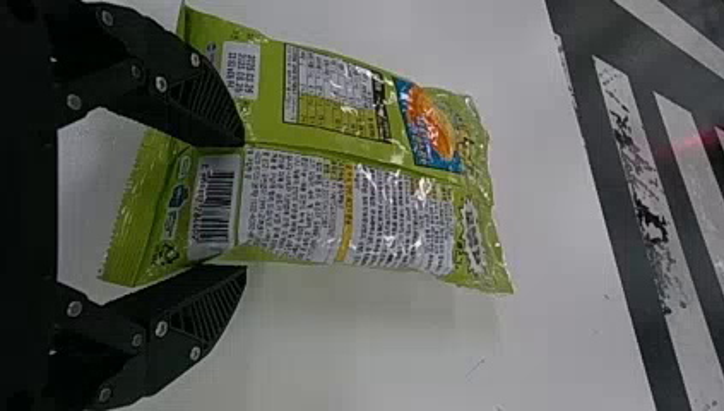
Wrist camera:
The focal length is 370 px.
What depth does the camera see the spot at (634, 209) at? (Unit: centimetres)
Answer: 199.2 centimetres.
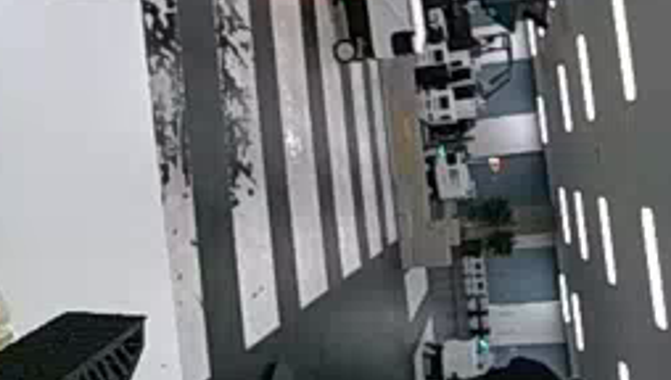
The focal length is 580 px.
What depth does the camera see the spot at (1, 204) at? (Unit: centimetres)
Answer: 43.9 centimetres.
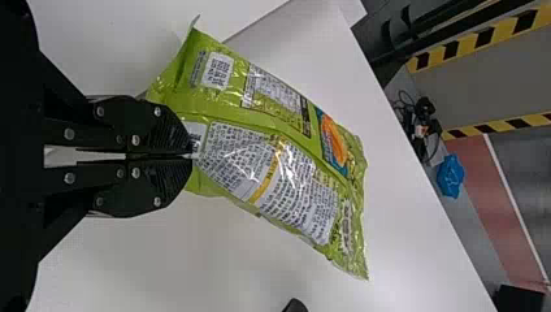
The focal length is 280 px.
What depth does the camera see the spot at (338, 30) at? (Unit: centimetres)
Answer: 45.9 centimetres.
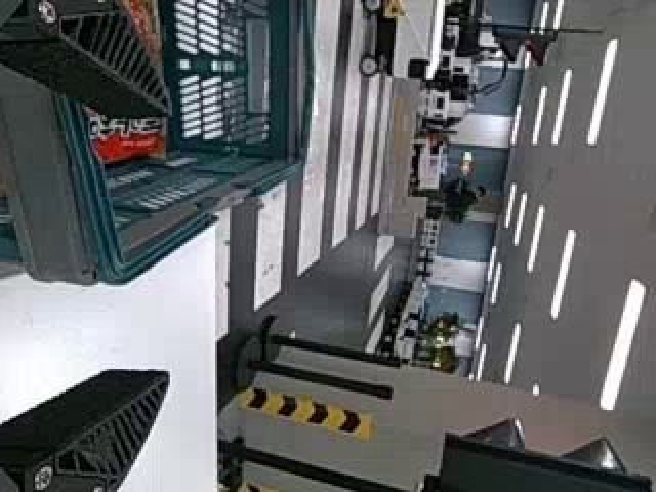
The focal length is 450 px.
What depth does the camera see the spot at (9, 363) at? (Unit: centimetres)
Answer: 35.5 centimetres.
